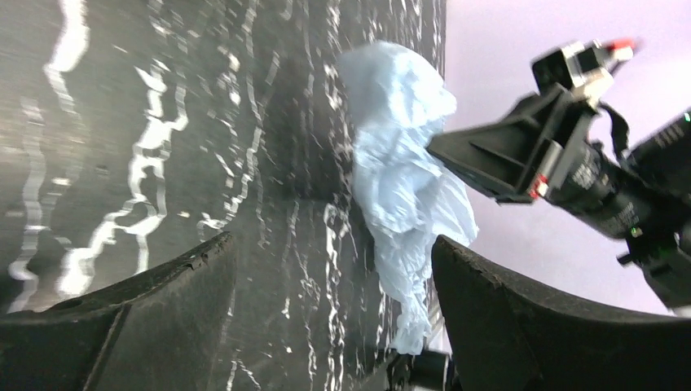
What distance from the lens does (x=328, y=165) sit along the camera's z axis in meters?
0.335

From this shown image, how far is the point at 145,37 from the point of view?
17.0cm

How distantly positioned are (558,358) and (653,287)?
35.2 centimetres

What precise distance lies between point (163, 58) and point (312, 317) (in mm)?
234

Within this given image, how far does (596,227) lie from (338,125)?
258 millimetres

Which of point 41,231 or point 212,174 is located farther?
point 212,174

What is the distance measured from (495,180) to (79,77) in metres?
0.274

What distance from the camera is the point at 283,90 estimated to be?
0.882 ft

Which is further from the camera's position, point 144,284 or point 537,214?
point 537,214

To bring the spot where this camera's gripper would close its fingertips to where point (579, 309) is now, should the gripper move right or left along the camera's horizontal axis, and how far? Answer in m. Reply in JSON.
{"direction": "right", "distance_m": 0.051}

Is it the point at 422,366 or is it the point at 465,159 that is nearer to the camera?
the point at 465,159

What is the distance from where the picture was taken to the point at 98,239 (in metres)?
0.153

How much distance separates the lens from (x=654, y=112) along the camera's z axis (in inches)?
26.19

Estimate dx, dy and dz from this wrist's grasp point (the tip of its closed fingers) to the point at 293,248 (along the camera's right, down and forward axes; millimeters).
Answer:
(-34, 22, 137)

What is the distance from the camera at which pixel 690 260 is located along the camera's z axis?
11.09 inches

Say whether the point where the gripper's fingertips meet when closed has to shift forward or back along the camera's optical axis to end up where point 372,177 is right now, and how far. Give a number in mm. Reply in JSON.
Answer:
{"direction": "forward", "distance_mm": 95}

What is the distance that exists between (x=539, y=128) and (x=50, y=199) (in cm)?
32.4

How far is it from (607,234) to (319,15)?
0.330 meters

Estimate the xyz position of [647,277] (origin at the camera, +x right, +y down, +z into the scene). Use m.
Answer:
(0.274, 0.070, 0.308)

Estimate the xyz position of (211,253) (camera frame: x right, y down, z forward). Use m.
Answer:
(-0.043, 0.018, 0.117)

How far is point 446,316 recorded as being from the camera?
0.416 ft

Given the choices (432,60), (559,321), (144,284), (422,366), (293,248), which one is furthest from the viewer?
(432,60)

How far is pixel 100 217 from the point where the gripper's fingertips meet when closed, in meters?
0.103

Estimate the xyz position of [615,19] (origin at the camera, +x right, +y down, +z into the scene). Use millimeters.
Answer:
(552, -357, 694)

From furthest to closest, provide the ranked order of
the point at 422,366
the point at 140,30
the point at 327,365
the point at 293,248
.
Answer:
the point at 422,366, the point at 327,365, the point at 293,248, the point at 140,30

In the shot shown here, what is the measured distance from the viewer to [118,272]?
6.32 inches

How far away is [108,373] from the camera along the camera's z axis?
0.066 m
